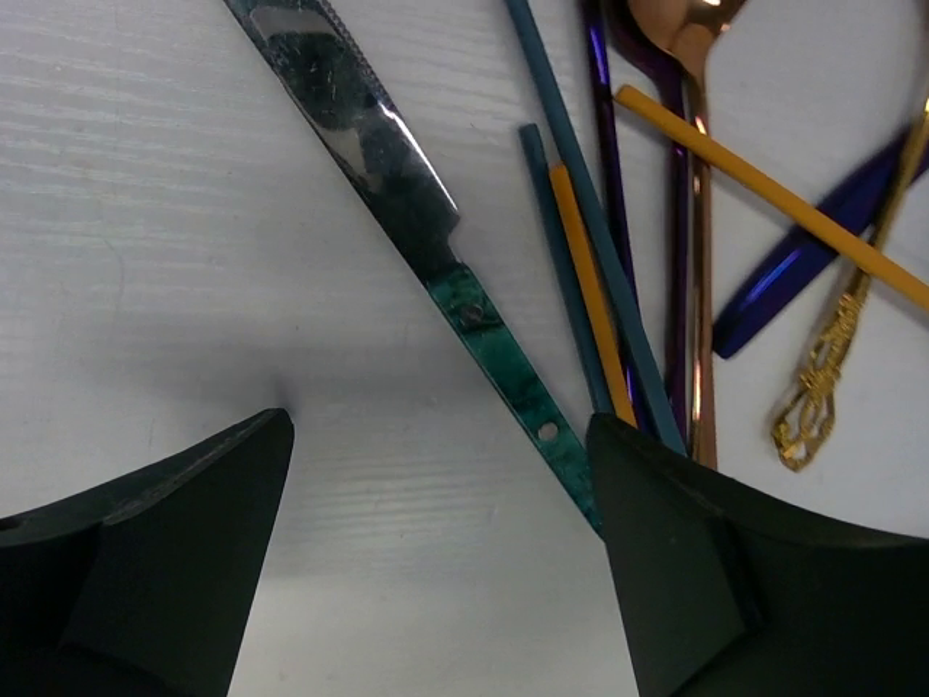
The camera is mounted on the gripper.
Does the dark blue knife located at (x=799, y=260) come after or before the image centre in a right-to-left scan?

before

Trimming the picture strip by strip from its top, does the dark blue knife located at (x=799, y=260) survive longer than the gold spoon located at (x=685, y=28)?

yes

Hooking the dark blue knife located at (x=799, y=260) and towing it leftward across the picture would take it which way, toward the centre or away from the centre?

toward the centre

